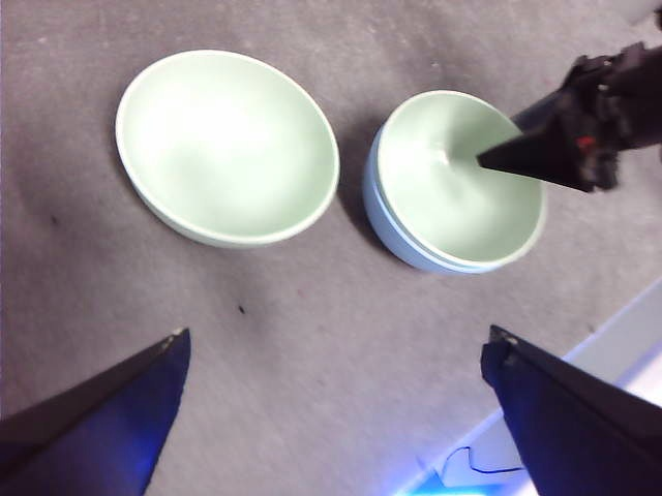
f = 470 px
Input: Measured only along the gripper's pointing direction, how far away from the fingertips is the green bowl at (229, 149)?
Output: Still 23.3 cm.
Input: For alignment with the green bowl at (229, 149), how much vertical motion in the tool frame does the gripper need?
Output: Offset is 2.0 cm up.
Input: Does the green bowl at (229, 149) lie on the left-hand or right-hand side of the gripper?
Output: Left, I think.
